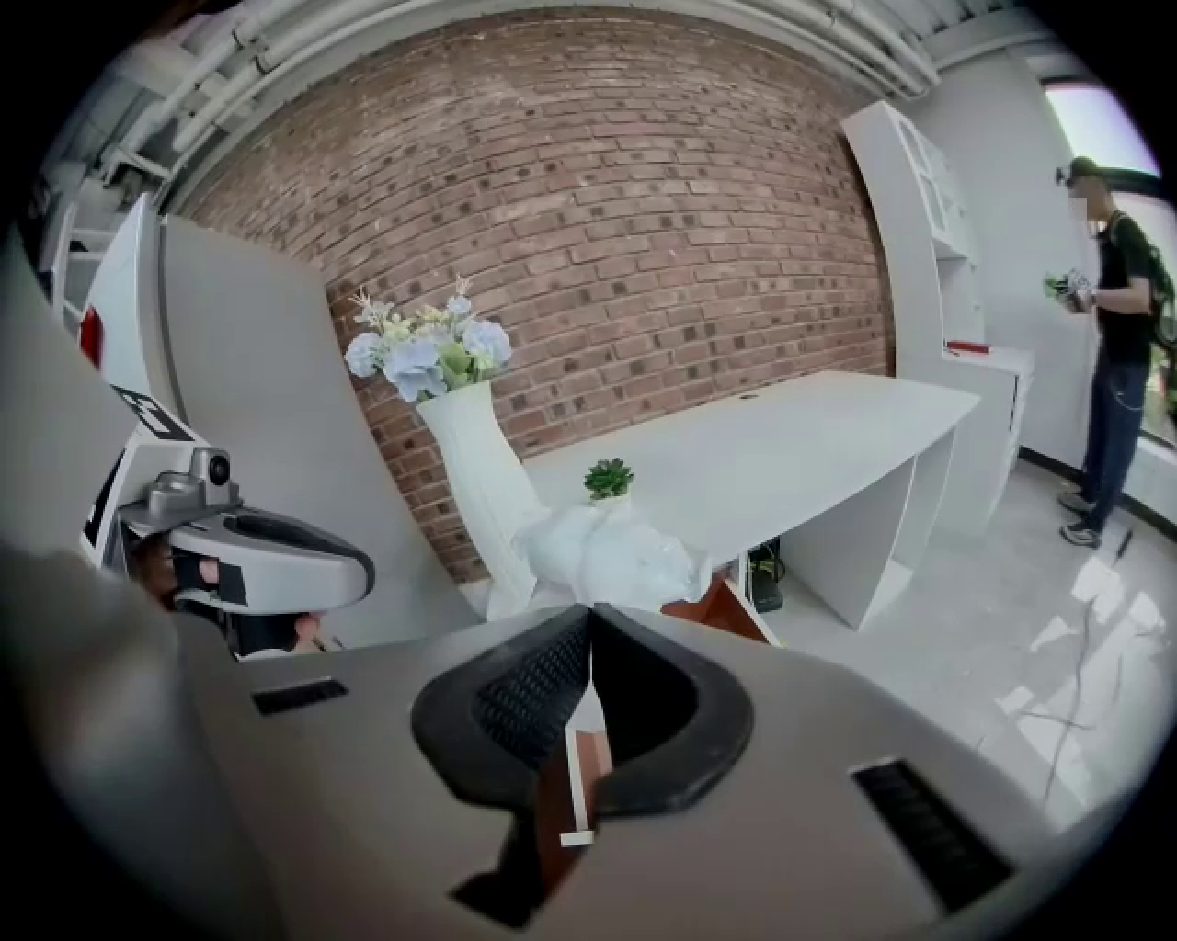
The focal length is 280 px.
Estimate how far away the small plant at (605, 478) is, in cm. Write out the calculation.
Physical span ≈ 6.8 cm
Edges: (583, 483), (632, 474)
Span in pixels = √((632 − 583)² + (483 − 474)²) = 50 px
Depth = focal length × physical span / span in pixels = 280 × 6.8 / 50 = 38.1 cm
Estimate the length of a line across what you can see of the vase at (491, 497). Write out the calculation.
Physical span ≈ 8.3 cm
Edges: (458, 511), (532, 482)
Span in pixels = √((532 − 458)² + (511 − 482)²) = 79 px
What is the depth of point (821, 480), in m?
0.343
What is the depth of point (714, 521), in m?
0.343
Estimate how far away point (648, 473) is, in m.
0.522
